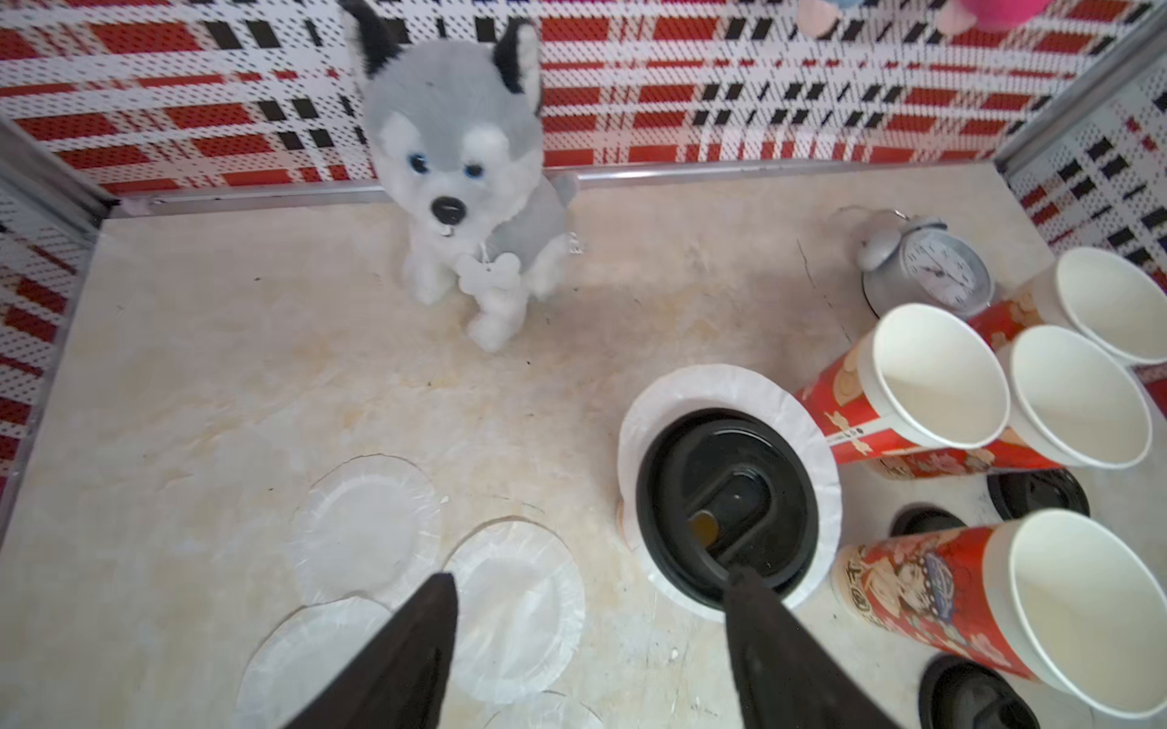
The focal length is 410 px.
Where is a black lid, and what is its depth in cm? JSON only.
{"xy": [725, 499], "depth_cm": 19.5}
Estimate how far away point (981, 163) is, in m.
0.60
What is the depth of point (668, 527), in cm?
18.9
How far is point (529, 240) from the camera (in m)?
0.35
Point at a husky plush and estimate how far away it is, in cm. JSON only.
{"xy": [453, 177], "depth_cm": 26.2}
